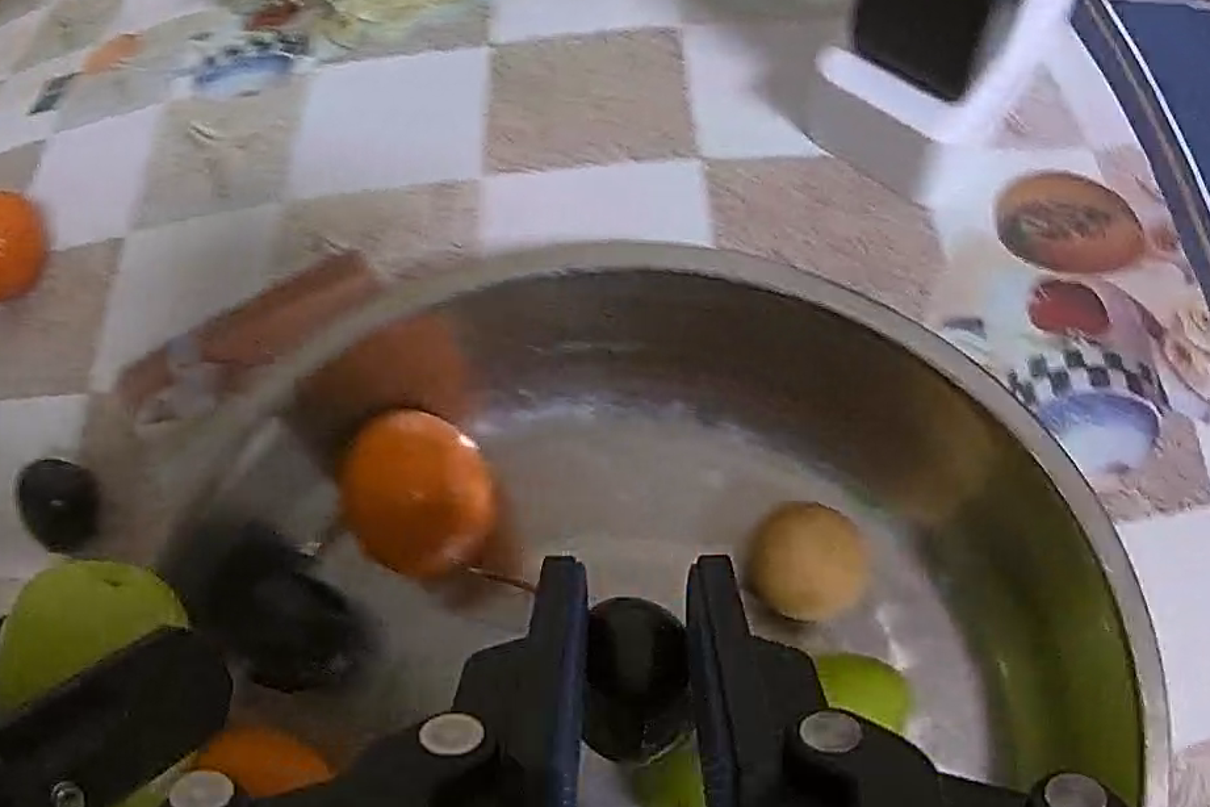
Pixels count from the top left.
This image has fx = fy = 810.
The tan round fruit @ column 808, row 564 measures 0.026 m across.
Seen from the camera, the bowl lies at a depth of 0.198 m.
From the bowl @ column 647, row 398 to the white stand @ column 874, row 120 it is 0.103 m.
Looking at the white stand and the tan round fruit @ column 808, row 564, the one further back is the white stand.
